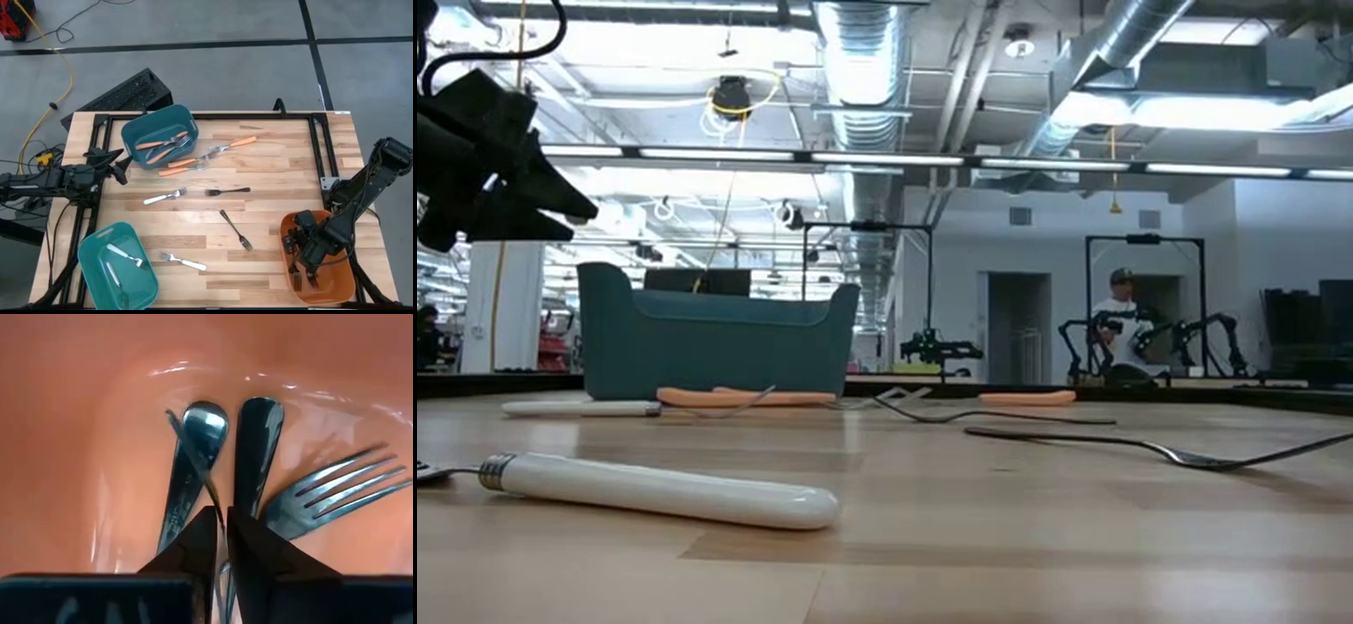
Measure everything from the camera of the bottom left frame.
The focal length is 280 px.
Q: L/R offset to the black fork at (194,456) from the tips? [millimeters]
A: Should be 11 millimeters left.
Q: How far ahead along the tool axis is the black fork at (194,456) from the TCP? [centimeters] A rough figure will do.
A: Around 2 centimeters forward.
